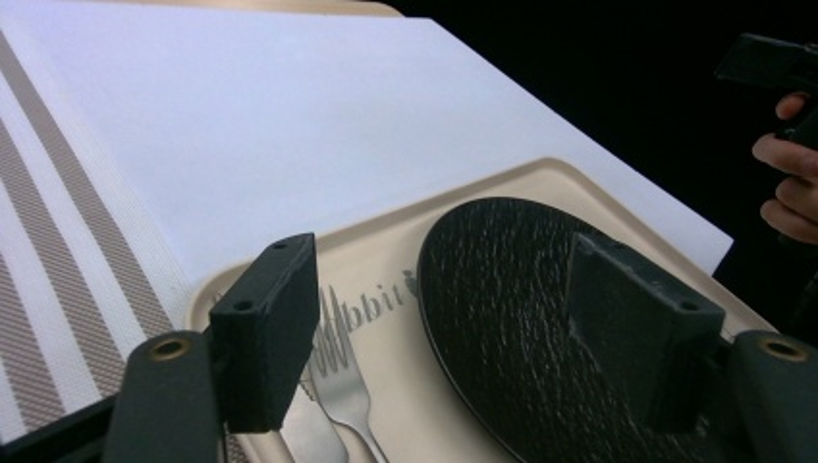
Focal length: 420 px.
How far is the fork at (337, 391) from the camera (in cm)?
20.1
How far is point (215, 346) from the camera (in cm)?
6.9
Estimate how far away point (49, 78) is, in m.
0.278
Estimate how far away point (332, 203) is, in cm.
29.1
